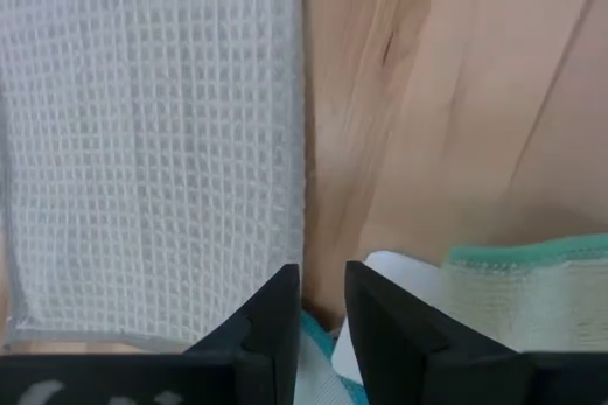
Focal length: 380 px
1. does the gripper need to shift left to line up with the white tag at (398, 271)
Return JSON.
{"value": false}
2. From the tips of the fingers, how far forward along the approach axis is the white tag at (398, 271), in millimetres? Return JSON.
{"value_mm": 33}
